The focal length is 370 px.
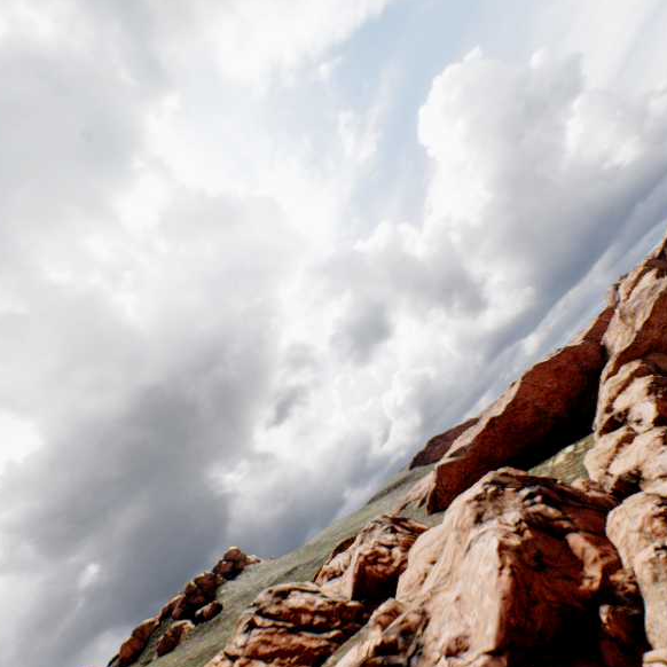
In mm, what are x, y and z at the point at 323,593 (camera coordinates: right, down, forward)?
(-1017, 27935, 38410)

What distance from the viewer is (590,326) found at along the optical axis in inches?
3028

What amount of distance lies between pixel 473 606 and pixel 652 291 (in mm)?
51617

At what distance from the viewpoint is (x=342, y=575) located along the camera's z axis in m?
48.0

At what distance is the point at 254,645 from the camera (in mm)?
31494

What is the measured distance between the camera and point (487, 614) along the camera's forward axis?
17.0 metres

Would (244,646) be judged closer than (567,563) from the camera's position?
No

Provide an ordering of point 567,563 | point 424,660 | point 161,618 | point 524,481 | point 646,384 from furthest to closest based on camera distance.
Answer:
point 161,618
point 646,384
point 524,481
point 424,660
point 567,563

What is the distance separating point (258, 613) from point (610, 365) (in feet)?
158

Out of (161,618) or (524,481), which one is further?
(161,618)

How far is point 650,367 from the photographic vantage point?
130ft

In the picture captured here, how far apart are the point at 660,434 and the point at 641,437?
5.30 ft

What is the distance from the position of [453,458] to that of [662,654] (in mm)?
44992

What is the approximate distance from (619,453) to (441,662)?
22.8 meters

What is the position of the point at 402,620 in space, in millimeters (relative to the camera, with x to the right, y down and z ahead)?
(4444, 18412, 22859)

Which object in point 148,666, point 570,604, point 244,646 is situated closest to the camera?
point 570,604

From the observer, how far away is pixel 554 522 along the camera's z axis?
20142 millimetres

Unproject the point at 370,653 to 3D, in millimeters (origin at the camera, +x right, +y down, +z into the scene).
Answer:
(2288, 19616, 21768)

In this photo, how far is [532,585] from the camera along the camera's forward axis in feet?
53.5

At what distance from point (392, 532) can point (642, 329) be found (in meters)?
37.8

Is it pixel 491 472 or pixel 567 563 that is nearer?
pixel 567 563

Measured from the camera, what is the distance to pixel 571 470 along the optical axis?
37872 millimetres

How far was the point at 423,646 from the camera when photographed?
20465mm
